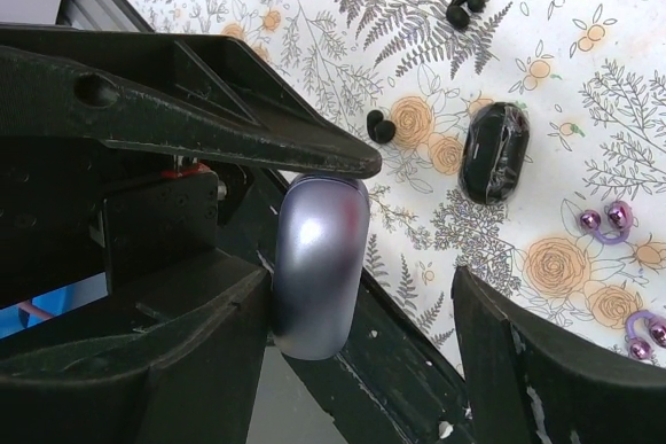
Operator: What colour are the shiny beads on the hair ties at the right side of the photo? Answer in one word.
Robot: purple
Operator: I'd like the real length of the case at (322, 265), please. (Unit: mm) Reply in plain English.
Robot: At its longest, the case at (322, 265) measures roughly 59 mm.
Operator: Does the case at (322, 265) surpass 50 mm in width? Return a boolean.
Robot: false
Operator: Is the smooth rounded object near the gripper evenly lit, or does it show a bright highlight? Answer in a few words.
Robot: It shows a bright highlight
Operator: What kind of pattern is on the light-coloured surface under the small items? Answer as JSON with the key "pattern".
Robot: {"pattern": "floral"}
